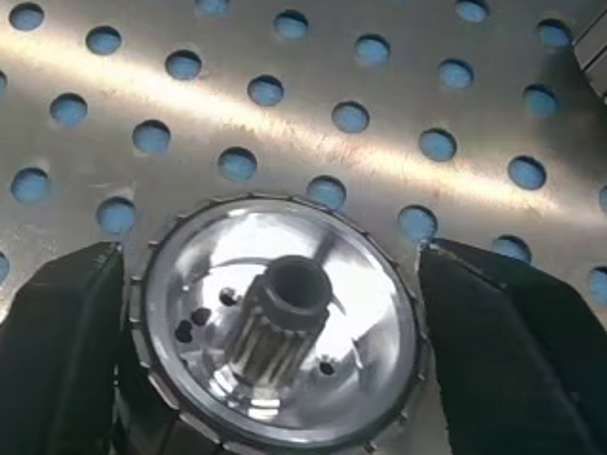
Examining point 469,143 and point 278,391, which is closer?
point 278,391

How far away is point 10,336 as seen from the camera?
7.6 centimetres

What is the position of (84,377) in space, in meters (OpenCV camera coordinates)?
(-0.023, 0.016, 0.076)

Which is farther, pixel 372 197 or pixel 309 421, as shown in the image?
pixel 372 197

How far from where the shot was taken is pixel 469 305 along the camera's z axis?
97mm

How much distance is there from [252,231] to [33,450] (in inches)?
1.98

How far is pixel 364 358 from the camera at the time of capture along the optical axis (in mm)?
100

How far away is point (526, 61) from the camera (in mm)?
150

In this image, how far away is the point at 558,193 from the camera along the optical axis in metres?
0.14

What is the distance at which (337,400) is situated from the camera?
9.8 centimetres

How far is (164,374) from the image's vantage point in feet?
0.30

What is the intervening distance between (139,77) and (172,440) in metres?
0.07

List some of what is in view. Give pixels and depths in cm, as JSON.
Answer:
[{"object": "metal roller", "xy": [271, 341], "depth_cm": 9.1}]

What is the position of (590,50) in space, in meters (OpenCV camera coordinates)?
(0.050, -0.031, 0.139)

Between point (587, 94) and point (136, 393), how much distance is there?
4.09 inches

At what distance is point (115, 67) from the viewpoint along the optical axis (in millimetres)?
135

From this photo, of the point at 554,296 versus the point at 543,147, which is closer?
the point at 554,296

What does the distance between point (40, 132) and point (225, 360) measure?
58 millimetres
